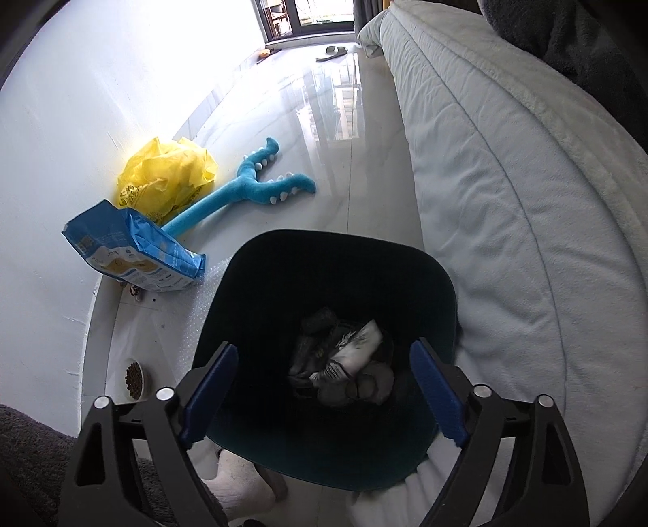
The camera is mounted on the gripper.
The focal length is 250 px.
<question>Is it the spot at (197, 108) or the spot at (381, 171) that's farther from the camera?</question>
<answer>The spot at (197, 108).</answer>
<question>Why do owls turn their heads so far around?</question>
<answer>Their eyes are fixed in place, so they turn their heads to look in other directions.</answer>
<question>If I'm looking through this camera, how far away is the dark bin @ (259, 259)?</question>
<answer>0.255 metres.</answer>
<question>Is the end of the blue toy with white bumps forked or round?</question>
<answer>Forked</answer>
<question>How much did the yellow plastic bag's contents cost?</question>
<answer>Can't tell from the photo.</answer>
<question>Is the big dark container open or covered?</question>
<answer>It is open at the top, with a few things lying inside.</answer>
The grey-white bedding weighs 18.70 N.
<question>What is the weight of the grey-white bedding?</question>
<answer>18.70 N</answer>
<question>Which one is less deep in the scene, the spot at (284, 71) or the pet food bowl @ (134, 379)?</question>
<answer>The pet food bowl @ (134, 379).</answer>
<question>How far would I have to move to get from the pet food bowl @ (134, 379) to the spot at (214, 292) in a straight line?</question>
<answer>0.344 metres.</answer>
